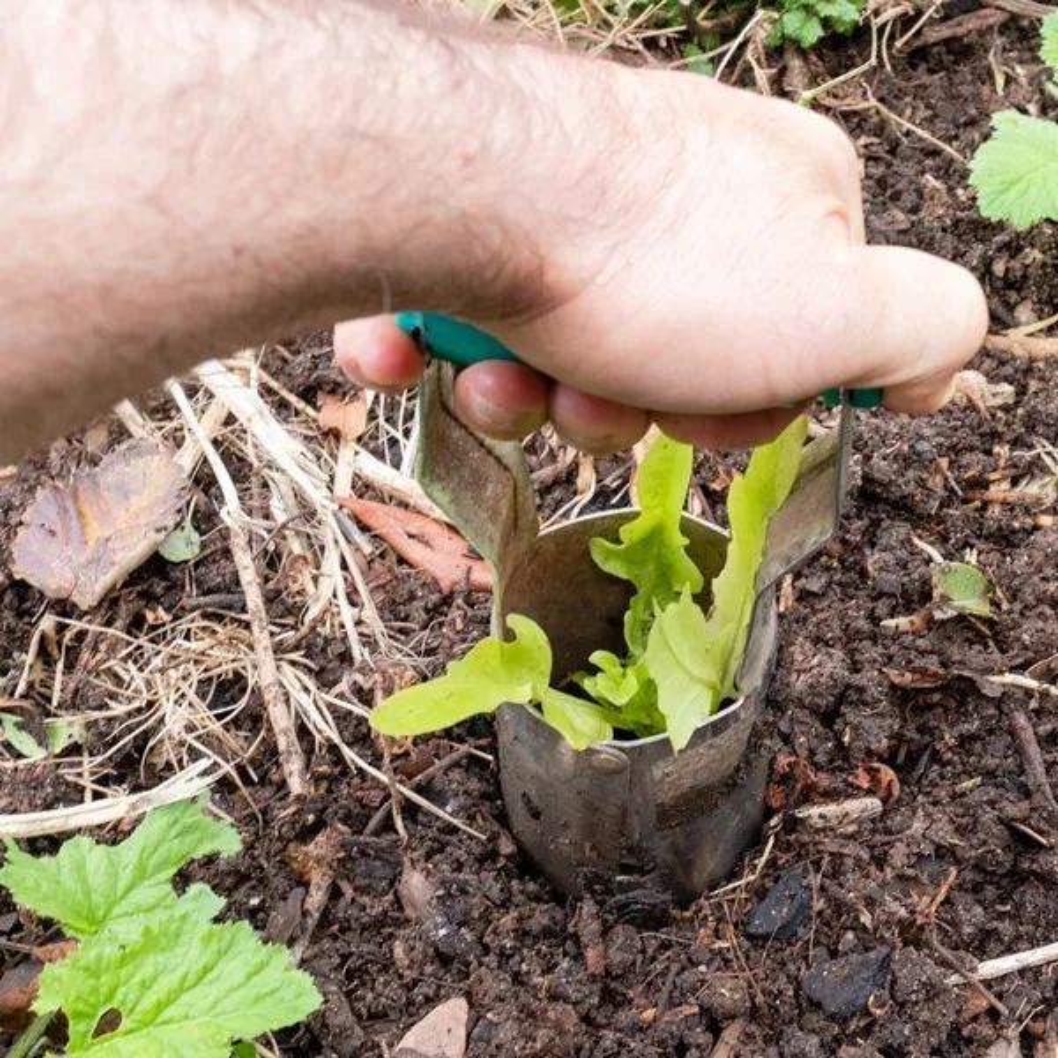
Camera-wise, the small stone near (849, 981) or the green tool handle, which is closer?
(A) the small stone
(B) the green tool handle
(B) the green tool handle
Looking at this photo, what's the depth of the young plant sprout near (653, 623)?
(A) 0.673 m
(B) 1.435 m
(A) 0.673 m
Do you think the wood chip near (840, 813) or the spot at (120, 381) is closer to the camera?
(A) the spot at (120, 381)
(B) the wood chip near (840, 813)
(A) the spot at (120, 381)
